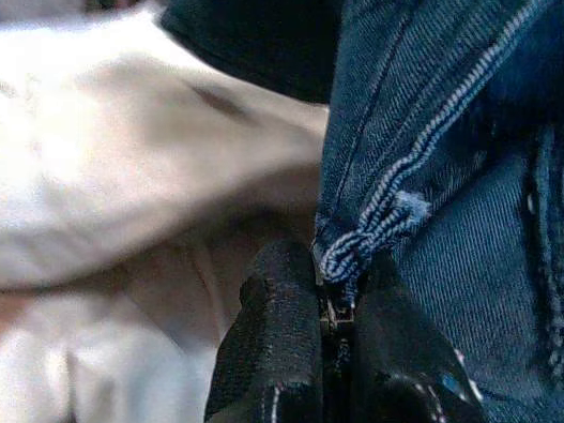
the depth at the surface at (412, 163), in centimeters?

7.5 cm or so.

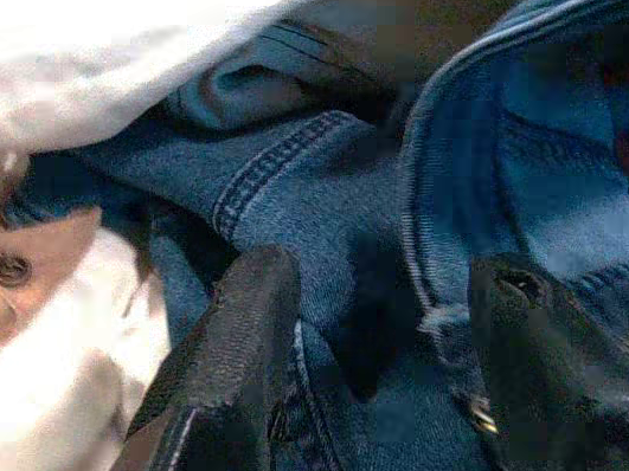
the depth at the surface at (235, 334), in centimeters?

6.9 cm or so.

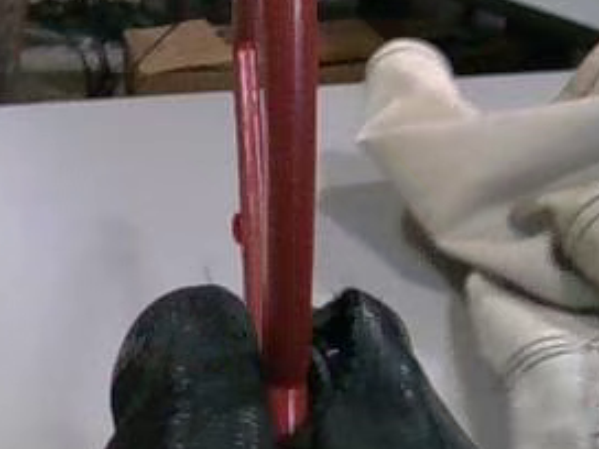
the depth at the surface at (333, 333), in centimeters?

8.1 cm or so.

